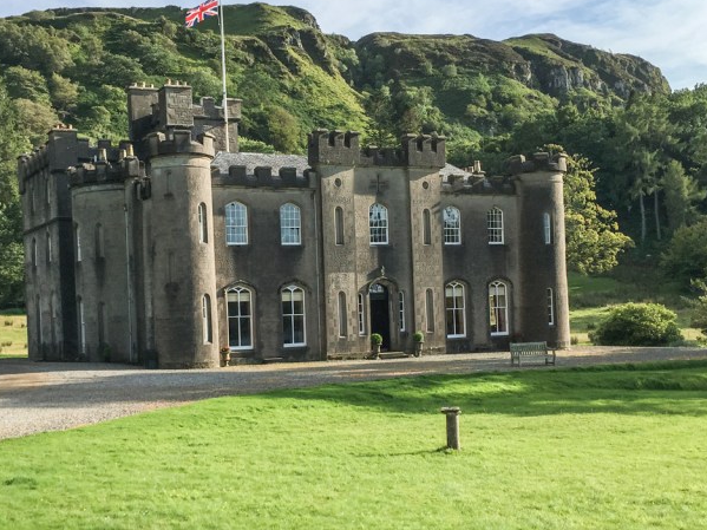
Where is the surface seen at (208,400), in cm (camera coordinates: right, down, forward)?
(-352, 329, 1987)

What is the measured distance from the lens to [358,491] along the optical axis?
11098 millimetres

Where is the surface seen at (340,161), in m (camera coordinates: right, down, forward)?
(-0.57, -4.38, 35.35)

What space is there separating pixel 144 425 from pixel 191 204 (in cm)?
1612

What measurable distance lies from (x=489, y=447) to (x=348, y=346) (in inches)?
816

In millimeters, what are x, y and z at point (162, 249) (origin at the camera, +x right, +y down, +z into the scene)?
(-7292, -588, 31298)

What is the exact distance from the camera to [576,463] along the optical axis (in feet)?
42.9

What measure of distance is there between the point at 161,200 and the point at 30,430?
52.8ft

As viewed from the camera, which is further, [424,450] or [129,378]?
[129,378]

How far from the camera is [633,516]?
10.1 m

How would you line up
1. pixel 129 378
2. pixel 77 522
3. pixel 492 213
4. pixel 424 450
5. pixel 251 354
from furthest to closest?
pixel 492 213 > pixel 251 354 > pixel 129 378 > pixel 424 450 > pixel 77 522

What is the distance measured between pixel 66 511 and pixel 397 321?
1055 inches

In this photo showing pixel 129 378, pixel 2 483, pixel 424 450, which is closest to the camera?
pixel 2 483

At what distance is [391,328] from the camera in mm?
36167

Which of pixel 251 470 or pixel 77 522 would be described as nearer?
pixel 77 522

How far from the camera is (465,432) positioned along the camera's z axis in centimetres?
1614

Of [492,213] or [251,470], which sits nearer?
[251,470]

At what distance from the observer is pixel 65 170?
37.4m

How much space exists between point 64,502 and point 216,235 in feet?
75.2

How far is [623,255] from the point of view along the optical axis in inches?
3058

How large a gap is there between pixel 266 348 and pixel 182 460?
2049 centimetres

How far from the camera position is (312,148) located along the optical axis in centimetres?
3519

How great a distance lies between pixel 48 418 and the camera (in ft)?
58.5
